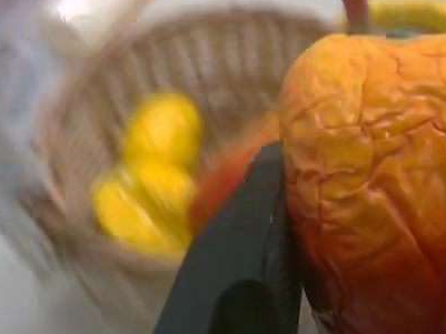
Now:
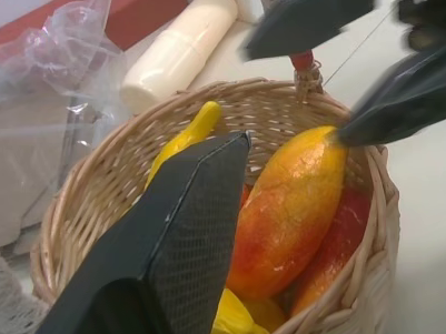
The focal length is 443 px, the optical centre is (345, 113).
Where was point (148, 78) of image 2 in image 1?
[74, 16]
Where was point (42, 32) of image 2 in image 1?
out of view
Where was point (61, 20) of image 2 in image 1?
out of view
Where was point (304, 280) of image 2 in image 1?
hidden
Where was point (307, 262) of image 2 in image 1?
hidden
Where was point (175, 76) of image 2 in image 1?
[103, 13]
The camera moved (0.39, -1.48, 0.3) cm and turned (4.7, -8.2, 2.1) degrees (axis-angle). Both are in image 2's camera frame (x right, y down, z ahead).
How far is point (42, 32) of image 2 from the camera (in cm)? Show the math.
Same point in image 1: out of view, so can't triangulate
Depth ≈ 46.4 cm
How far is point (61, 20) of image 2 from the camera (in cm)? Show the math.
Same point in image 1: out of view, so can't triangulate
Depth ≈ 47.3 cm
